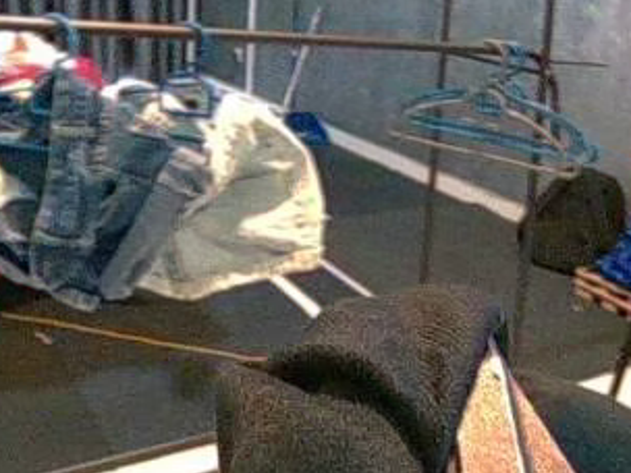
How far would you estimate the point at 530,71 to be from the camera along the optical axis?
136.1cm

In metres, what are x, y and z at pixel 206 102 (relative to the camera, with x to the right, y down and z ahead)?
(-0.149, -0.184, 1.139)

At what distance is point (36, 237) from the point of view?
954 mm

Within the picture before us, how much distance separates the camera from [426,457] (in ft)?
0.270

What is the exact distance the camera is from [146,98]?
113.2 centimetres

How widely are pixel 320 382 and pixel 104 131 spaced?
0.937m

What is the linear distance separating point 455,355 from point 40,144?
38.16 inches

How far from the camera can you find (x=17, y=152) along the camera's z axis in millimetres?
1009

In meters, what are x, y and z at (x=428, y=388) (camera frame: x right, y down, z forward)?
(0.012, 0.016, 0.089)

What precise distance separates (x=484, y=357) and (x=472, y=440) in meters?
0.015

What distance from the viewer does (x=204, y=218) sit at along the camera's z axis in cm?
111.6

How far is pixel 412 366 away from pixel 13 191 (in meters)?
0.985

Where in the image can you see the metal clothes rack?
(239, 38)

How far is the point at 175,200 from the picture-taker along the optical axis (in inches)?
39.77

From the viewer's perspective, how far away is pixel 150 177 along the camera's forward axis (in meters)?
0.993
